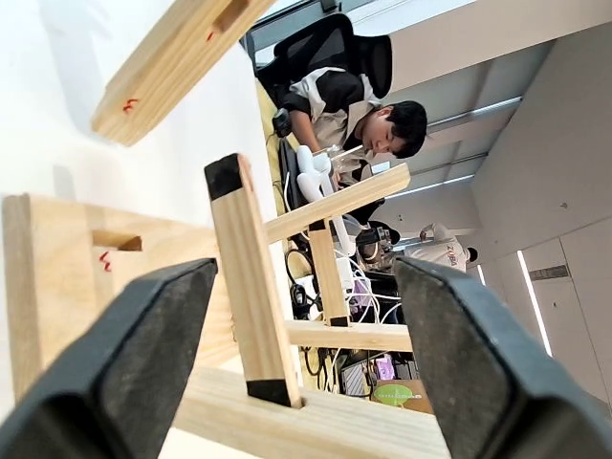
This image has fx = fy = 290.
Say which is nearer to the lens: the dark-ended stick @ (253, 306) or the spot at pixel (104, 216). The dark-ended stick @ (253, 306)
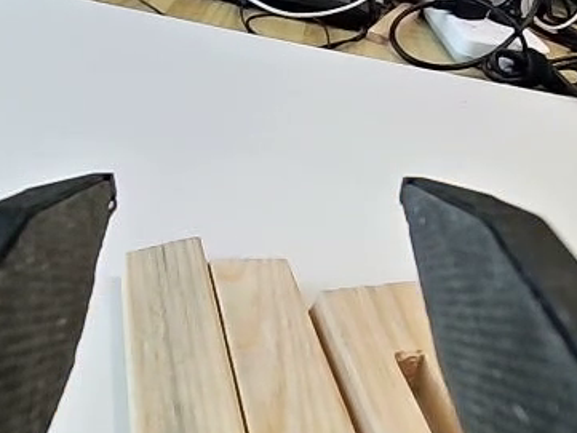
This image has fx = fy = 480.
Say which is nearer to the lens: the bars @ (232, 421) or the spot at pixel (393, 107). The bars @ (232, 421)
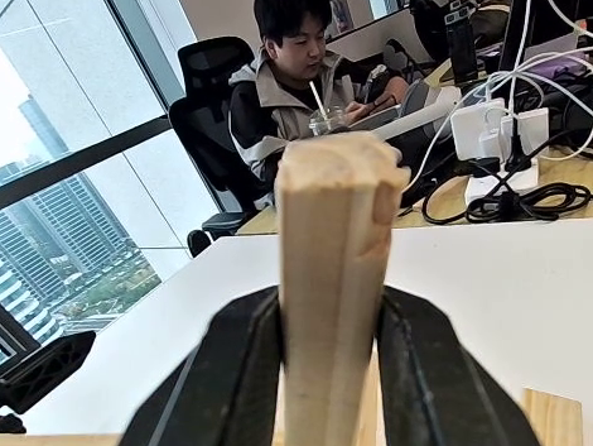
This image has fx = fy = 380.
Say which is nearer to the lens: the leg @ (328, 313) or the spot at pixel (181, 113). The leg @ (328, 313)
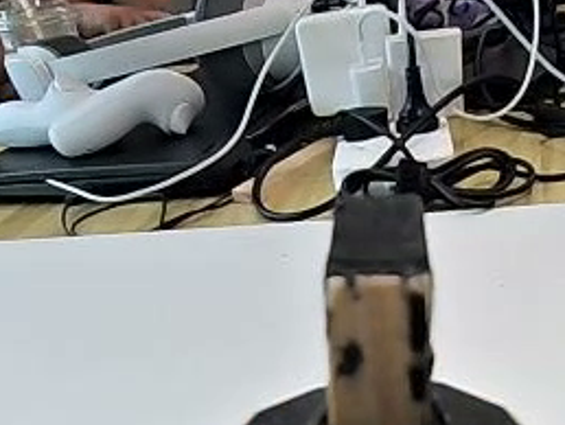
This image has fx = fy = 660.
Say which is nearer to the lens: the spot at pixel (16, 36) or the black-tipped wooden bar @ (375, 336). The black-tipped wooden bar @ (375, 336)
